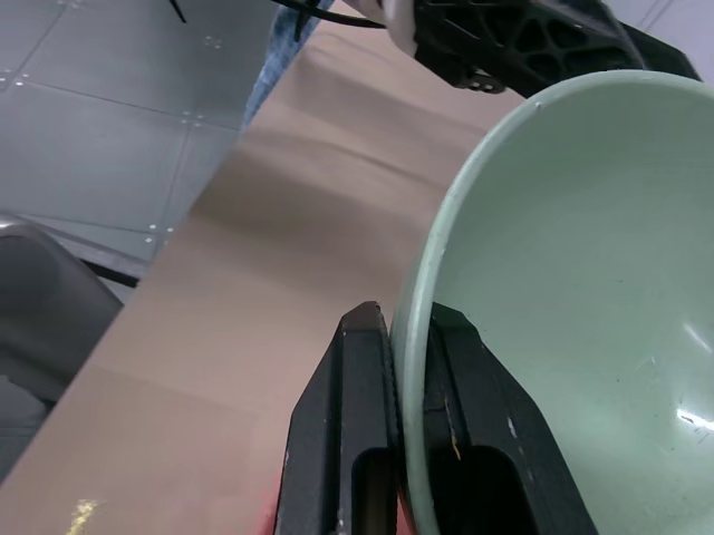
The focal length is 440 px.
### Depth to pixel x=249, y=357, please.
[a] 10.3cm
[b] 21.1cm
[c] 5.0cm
[b]

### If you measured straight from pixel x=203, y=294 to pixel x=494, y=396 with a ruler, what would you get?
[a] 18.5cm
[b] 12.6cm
[a]

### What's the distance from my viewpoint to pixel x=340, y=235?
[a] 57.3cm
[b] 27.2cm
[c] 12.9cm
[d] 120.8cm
[b]

